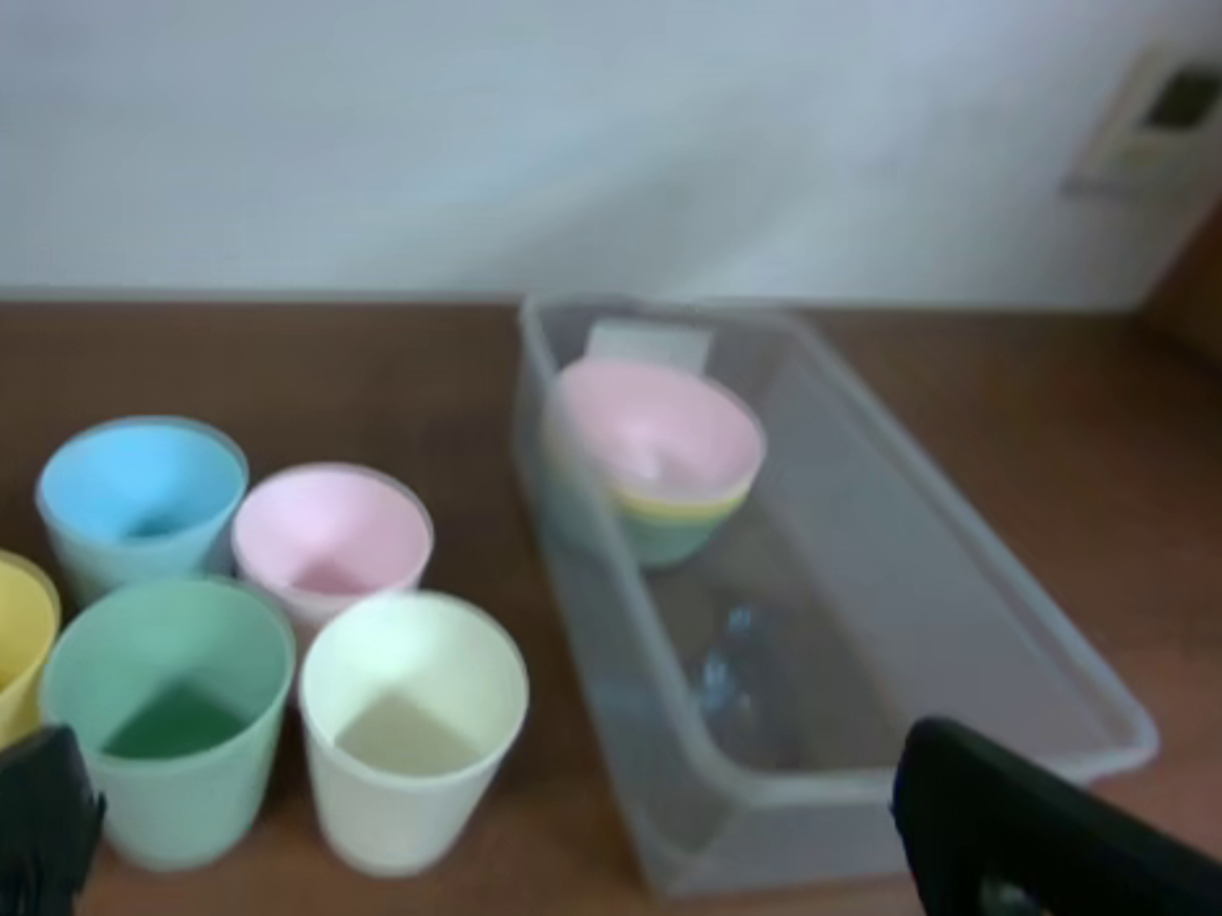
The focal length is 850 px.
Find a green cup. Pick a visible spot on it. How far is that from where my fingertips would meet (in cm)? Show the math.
Where the fingertips would meet: at (497, 768), depth ≈ 9.5 cm
Green cup: at (169, 670), depth ≈ 31.9 cm
Ahead = object depth - fingertip depth = 31.9 - 9.5 = 22.4 cm
Right of the fingertips ≈ -12.7 cm
Down from the fingertips ≈ 4.3 cm
Distance = sqrt(ahead^2 + right^2 + down^2) = sqrt(22.4^2 + (-12.7)^2 + 4.3^2) = 26.1 cm
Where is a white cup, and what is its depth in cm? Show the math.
Location: (411, 678)
Edges: (327, 840), (465, 602)
Apparent size = sqrt((465 - 327)^2 + (840 - 602)^2) = 275 px
True size ≈ 9.9 cm
Depth = focal length * true size / apparent size = 850 * 9.9 / 275 = 30.6 cm
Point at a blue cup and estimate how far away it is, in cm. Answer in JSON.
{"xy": [141, 491], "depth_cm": 36.8}
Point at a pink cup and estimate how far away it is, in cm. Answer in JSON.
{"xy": [330, 535], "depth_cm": 36.6}
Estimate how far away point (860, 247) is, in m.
0.75
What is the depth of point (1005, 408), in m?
0.70
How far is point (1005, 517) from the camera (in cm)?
57.5
